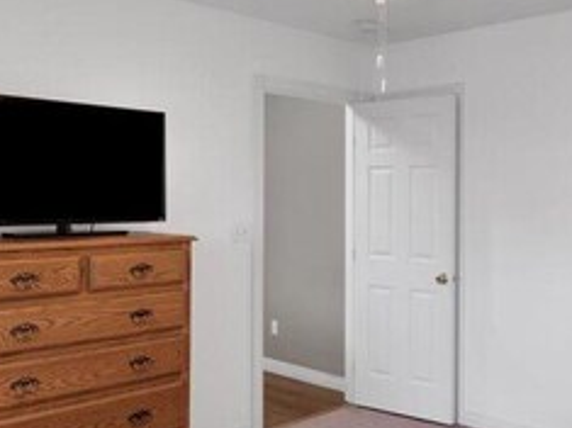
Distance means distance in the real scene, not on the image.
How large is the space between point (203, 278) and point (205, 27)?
135 cm

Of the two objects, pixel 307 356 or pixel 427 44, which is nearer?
pixel 427 44

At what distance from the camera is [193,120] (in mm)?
3876

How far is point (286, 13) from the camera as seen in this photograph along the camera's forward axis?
395 centimetres

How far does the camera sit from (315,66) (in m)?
4.40

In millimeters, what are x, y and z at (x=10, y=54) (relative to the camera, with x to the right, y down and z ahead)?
(-1156, -700, 3350)

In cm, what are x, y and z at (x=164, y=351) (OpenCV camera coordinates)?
(-49, 59, 319)

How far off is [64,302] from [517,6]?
2590mm

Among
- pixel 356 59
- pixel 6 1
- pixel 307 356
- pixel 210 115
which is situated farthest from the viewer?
pixel 307 356

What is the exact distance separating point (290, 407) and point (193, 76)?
2.31 m

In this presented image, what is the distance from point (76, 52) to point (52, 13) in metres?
0.19

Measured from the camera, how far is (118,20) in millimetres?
3639

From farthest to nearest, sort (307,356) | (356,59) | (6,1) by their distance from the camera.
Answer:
(307,356) → (356,59) → (6,1)

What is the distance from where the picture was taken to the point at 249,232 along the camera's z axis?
13.4 feet

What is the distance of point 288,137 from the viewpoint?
5712 millimetres

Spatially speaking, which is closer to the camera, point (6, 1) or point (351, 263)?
point (6, 1)

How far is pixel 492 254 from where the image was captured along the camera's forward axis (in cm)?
397

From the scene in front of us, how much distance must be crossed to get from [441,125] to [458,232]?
2.21 ft

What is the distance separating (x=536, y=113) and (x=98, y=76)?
228 cm

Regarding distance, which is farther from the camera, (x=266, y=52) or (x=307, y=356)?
(x=307, y=356)

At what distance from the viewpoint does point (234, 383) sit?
4.05 meters

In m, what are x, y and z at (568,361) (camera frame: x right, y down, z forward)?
(1.55, 0.81, 3.59)

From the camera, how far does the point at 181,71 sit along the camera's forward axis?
384 centimetres
